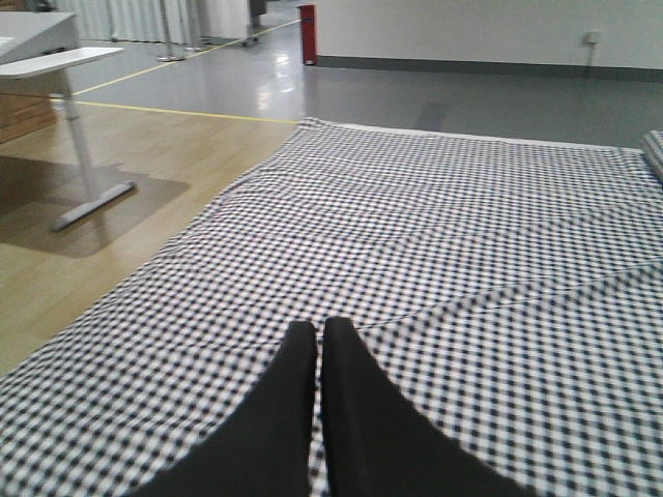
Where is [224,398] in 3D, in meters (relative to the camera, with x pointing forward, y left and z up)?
(0.689, 0.128, -0.228)

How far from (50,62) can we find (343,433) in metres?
2.333

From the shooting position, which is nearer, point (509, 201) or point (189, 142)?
point (509, 201)

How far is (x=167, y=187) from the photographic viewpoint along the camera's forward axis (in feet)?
8.559

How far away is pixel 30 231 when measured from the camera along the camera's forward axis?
221.1 centimetres

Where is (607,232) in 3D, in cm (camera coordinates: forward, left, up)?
(105.6, -58.5, -1.0)

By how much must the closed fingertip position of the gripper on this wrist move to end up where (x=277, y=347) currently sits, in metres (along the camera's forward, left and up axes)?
(0.651, 0.065, -0.150)

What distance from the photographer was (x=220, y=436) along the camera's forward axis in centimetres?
7.4

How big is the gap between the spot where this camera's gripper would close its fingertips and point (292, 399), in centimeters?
3.9

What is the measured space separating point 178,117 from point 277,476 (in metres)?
3.891

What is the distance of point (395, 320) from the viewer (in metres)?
0.807

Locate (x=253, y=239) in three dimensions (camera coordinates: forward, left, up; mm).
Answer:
(1075, 140, -26)

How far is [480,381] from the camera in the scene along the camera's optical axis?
2.317ft

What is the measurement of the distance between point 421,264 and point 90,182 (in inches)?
73.65

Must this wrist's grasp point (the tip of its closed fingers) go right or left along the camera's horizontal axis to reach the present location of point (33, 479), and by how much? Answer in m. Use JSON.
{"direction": "left", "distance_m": 0.335}

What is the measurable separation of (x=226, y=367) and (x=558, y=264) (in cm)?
63.0

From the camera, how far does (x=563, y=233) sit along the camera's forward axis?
106.2cm

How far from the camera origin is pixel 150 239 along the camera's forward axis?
2123 mm

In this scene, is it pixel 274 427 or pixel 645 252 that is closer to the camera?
pixel 274 427

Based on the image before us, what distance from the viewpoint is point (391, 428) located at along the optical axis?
7.5cm

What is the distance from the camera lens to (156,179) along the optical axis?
271.3 cm

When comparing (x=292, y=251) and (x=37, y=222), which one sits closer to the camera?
(x=292, y=251)

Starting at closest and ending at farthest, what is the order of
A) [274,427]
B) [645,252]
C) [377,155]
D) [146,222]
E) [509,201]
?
[274,427], [645,252], [509,201], [377,155], [146,222]

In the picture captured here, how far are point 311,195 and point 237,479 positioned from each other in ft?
3.969

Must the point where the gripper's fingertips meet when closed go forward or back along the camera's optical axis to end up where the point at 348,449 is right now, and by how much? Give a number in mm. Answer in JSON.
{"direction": "back", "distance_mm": 39}

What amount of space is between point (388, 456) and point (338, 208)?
1131 mm

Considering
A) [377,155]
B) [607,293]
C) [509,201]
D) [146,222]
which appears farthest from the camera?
[146,222]
